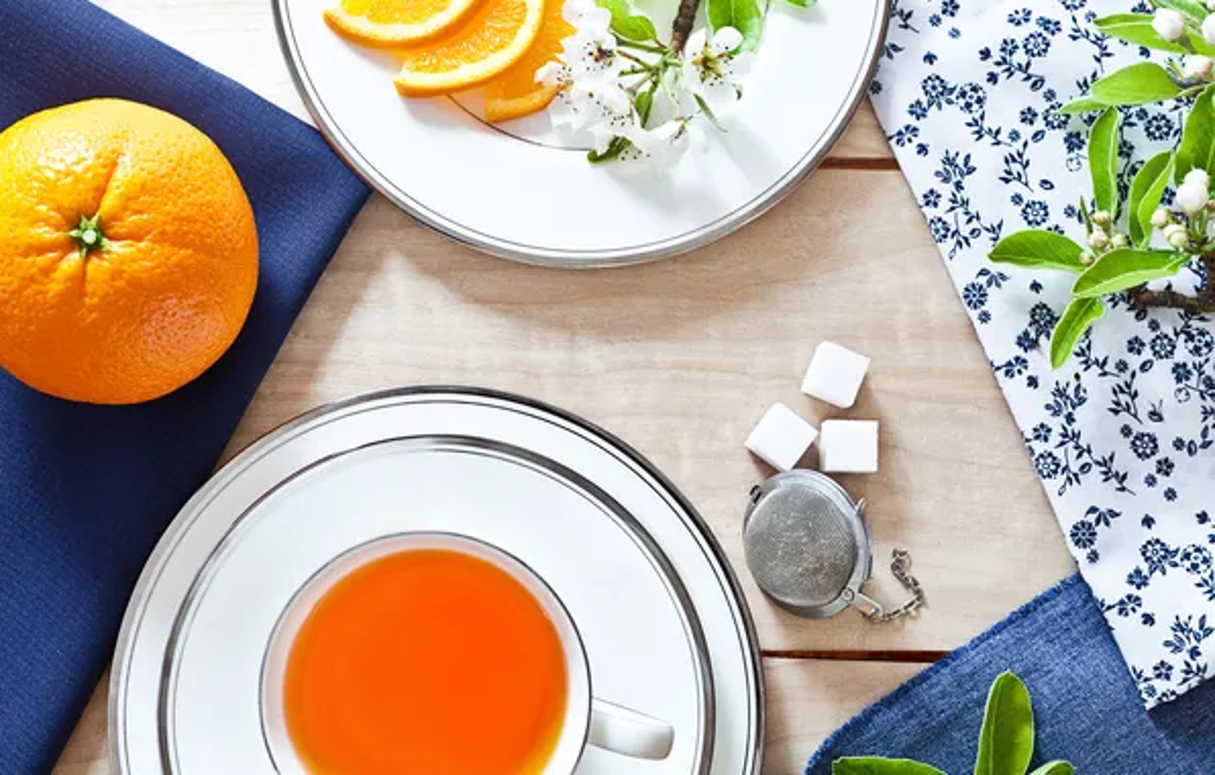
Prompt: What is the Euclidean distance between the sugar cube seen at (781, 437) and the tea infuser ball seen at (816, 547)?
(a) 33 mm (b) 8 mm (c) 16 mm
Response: (a)

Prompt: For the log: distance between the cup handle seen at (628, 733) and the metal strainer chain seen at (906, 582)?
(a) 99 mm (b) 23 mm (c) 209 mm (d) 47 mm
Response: (a)

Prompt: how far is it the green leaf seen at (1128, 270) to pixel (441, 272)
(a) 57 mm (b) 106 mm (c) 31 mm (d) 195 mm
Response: (d)

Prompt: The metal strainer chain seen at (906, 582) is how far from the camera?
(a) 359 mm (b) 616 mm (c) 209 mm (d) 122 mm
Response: (b)

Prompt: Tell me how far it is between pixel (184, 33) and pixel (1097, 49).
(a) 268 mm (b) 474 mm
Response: (a)

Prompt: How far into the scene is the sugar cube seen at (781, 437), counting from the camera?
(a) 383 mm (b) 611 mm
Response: (b)

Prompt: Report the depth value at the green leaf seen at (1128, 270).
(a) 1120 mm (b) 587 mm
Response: (b)

